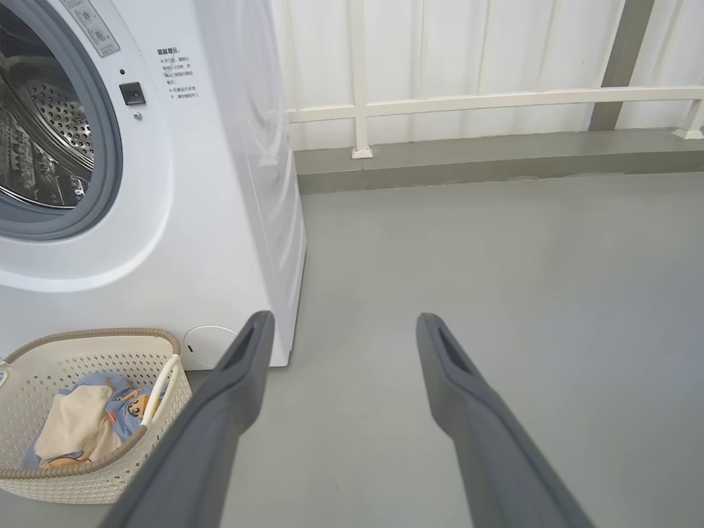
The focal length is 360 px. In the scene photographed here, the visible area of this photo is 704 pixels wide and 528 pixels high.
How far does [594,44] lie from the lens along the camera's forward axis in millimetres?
1106

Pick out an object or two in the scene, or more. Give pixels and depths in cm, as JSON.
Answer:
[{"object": "white railing", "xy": [524, 94], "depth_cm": 113.5}]

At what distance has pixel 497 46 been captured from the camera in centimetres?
111.1

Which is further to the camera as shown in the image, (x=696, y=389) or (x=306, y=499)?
(x=696, y=389)

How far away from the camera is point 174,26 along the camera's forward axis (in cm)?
31.6

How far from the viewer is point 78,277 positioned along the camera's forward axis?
49.8 cm

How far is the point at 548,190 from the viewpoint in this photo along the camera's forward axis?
1.100 metres

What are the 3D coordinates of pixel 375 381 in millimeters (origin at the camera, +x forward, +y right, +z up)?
(592, 39, -193)

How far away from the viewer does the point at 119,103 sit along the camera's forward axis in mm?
367

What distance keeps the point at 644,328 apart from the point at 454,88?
0.879m

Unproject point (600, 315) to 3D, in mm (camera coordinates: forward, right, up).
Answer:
(674, 456, -95)

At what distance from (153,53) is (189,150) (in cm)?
9.5

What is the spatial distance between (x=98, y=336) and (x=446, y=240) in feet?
2.504

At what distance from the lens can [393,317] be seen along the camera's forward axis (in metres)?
0.709

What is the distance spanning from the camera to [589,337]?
0.636 meters

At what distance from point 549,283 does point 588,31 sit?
867 millimetres

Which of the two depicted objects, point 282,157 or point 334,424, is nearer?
point 334,424

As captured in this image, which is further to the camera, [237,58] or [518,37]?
[518,37]
